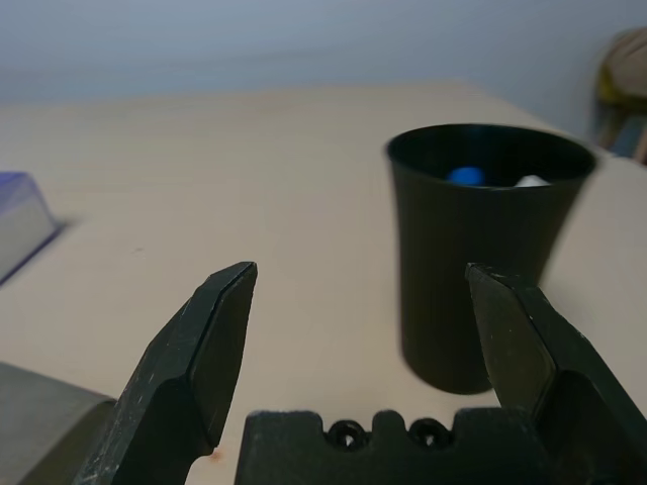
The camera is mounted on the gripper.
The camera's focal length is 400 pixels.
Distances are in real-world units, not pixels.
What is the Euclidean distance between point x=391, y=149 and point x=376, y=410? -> 5.0 inches
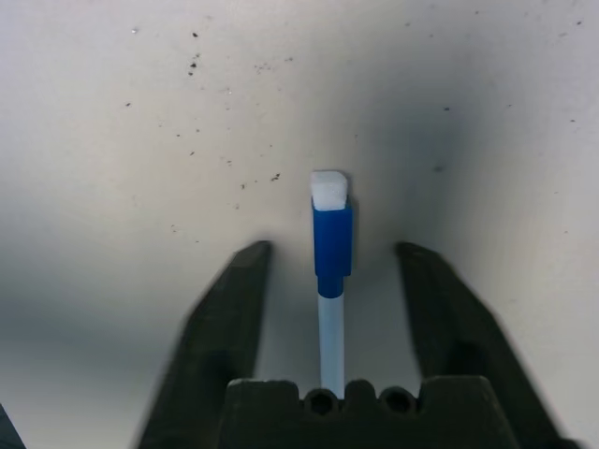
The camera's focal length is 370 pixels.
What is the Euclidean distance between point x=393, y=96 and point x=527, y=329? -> 4.2 inches
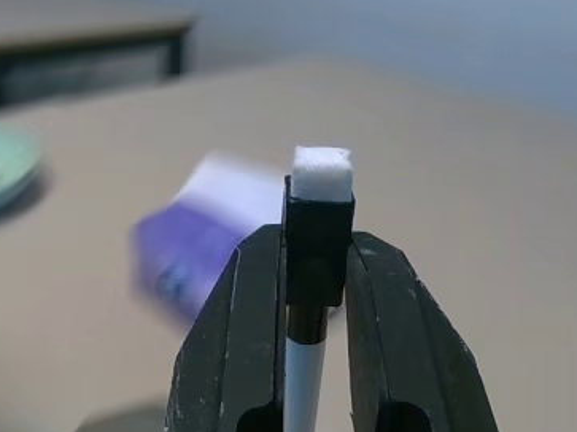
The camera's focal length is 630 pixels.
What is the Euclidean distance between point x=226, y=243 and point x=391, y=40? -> 54.1 inches
